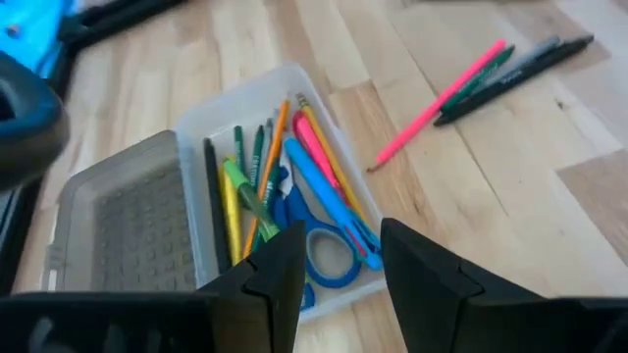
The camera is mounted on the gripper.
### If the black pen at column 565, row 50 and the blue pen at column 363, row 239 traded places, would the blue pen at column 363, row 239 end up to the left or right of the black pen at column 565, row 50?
Right

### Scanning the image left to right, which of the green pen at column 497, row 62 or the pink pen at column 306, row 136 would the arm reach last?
The green pen

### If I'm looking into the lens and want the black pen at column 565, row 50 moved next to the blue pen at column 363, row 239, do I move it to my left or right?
Right

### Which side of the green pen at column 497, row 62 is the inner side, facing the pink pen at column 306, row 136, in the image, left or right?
Left

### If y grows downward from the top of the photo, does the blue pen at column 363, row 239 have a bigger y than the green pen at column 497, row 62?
Yes

